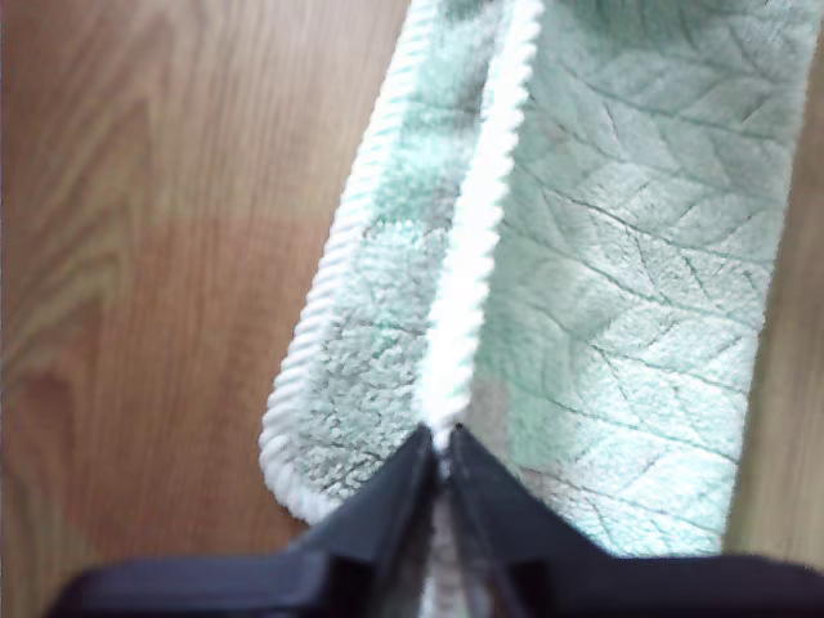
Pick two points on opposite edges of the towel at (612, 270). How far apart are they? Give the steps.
True size ≈ 14.2 cm
Opposite edges: (335, 219), (765, 298)
Apparent size = √((765 - 335)² + (298 - 219)²) = 437 px
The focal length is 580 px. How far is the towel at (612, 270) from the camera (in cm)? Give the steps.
Distance from the camera = focal length × true size / apparent size = 580 × 14.2 / 437 = 18.8 cm
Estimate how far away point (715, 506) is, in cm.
17.7
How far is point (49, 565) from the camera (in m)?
0.190
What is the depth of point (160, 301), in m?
0.202
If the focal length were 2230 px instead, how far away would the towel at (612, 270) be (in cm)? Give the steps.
Distance from the camera = focal length × true size / apparent size = 2230 × 14.2 / 437 = 72.5 cm
